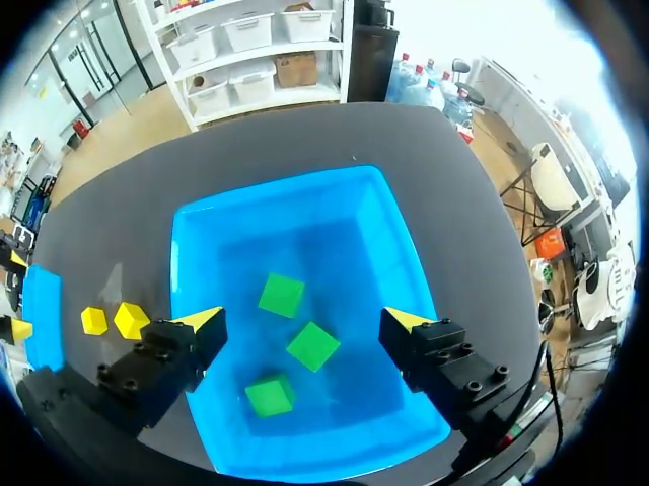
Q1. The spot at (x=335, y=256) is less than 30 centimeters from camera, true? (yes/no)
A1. yes

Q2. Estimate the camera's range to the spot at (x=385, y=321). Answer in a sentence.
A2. I'd estimate 10.4 centimeters.

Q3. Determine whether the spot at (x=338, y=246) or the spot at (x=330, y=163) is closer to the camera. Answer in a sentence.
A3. The spot at (x=338, y=246) is the nearer one.

